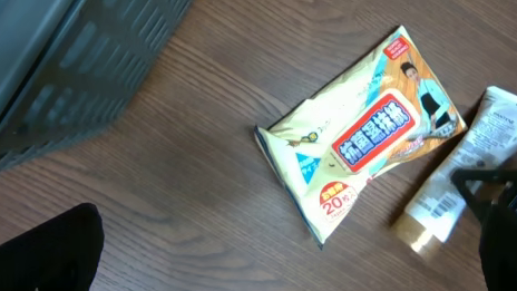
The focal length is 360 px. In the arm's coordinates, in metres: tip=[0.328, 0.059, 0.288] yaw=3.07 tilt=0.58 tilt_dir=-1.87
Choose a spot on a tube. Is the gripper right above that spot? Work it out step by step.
Tube: at (510, 122)
Spot straight below the gripper: (243, 157)
Gap right in the picture ≈ 0.275 m
Gap up in the picture ≈ 0.040 m
Picture right, in the arm's axes = (cos(yaw), sin(yaw)) = (cos(3.07), sin(3.07)) = (-0.997, 0.072)
Picture up, in the arm's axes = (-sin(yaw), cos(yaw)) = (-0.072, -0.997)
Move = gap right × picture right + gap up × picture up = 0.275 × (-0.997, 0.072) + 0.040 × (-0.072, -0.997) = (-0.277, -0.020) m
Target = tip + move = (0.328, 0.059) + (-0.277, -0.020) = (0.051, 0.039) m
Distance to move = √((-0.277)² + (-0.020)²) = 0.278 m
Lined up (within 0.02 m)? 0.278 ≥ 0.02, so no
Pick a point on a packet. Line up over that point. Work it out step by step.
Packet: at (379, 117)
Spot straight below the gripper: (243, 157)
Gap right in the picture ≈ 0.135 m
Gap up in the picture ≈ 0.043 m
Picture right, in the arm's axes = (cos(yaw), sin(yaw)) = (cos(3.07), sin(3.07)) = (-0.997, 0.072)
Picture up, in the arm's axes = (-sin(yaw), cos(yaw)) = (-0.072, -0.997)
Move = gap right × picture right + gap up × picture up = 0.135 × (-0.997, 0.072) + 0.043 × (-0.072, -0.997) = (-0.138, -0.033) m
Target = tip + move = (0.328, 0.059) + (-0.138, -0.033) = (0.190, 0.026) m
Distance to move = √((-0.138)² + (-0.033)²) = 0.142 m
Lined up to begin with (within 0.02 m)? 0.142 ≥ 0.02, so no
